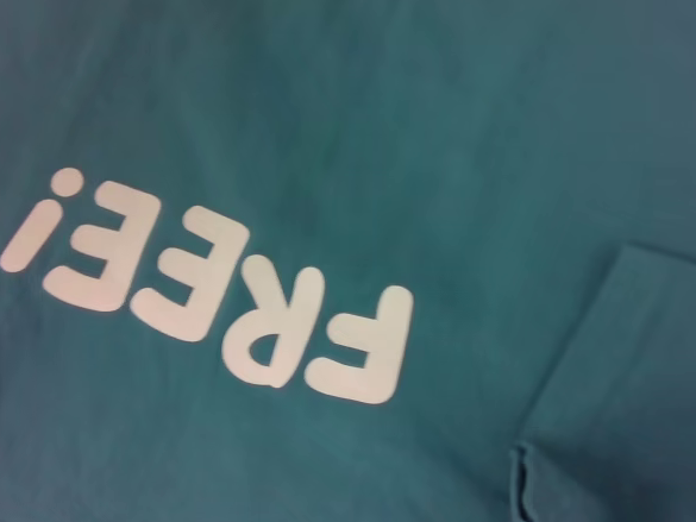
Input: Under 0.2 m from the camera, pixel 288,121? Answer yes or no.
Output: No.
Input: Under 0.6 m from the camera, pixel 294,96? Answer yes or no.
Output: Yes.
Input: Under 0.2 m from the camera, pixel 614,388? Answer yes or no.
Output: No.
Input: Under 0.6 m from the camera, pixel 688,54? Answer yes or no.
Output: Yes.
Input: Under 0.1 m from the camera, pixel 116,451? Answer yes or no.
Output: No.
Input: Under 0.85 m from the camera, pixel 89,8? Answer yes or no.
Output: Yes.
